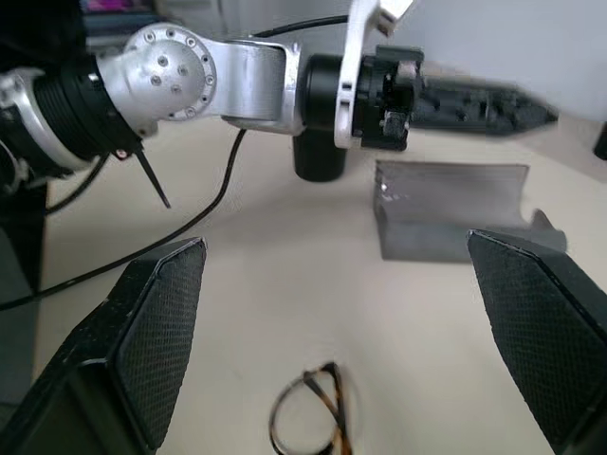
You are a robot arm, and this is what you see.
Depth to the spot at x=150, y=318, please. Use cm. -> 6.6 cm.
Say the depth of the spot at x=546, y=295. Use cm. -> About 6.9 cm.
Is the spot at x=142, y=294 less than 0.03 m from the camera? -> nope
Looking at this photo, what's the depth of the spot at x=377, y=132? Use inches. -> 9.4 in or so.
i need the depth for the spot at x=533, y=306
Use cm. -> Somewhere near 7.3 cm.
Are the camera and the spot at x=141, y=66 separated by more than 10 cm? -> yep
